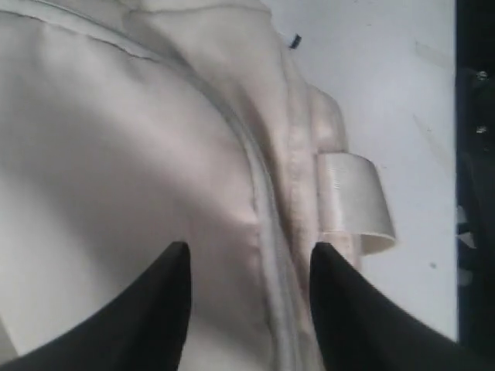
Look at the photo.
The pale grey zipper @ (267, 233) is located 44 mm from the end effector's fingertips.
